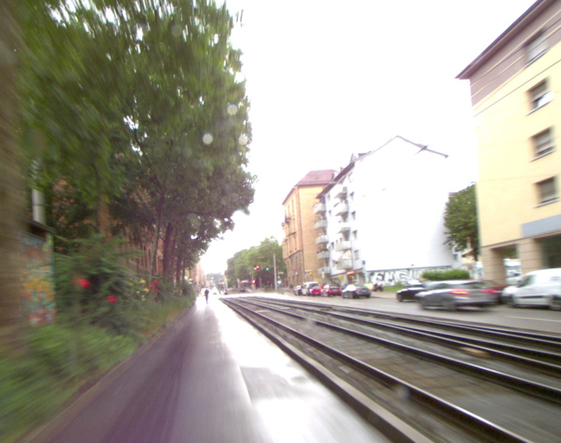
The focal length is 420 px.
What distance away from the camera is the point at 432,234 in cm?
6077

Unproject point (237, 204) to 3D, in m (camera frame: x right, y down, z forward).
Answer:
(-2.98, -0.99, 27.59)

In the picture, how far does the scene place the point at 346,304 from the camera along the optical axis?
26.1m

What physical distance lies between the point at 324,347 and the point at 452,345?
278 centimetres

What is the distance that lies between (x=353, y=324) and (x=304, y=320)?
3.17 meters

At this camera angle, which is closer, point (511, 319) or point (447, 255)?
point (511, 319)

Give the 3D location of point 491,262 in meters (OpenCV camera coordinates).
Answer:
(14.04, 3.11, 31.85)

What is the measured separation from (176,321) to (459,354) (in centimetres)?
1477

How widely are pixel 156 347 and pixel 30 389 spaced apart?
24.1 feet

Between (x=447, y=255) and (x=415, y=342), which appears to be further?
(x=447, y=255)

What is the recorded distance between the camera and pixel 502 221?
101 ft

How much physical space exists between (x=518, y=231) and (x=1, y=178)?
30.5m

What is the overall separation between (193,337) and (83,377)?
27.1 feet

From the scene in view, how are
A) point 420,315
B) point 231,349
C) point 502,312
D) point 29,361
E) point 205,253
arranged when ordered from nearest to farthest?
point 29,361
point 231,349
point 420,315
point 502,312
point 205,253

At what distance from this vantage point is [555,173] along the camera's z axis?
26893 mm

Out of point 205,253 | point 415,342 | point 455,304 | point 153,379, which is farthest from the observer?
point 205,253

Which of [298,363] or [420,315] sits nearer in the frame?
[298,363]

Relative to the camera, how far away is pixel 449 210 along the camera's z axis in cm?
5920

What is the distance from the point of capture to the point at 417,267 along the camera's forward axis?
59.7 meters

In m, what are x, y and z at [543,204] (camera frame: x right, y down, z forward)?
(14.60, -0.63, 27.65)

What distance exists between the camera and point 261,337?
504 inches

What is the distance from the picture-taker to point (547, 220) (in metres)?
27.2

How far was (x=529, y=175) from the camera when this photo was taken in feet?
94.3
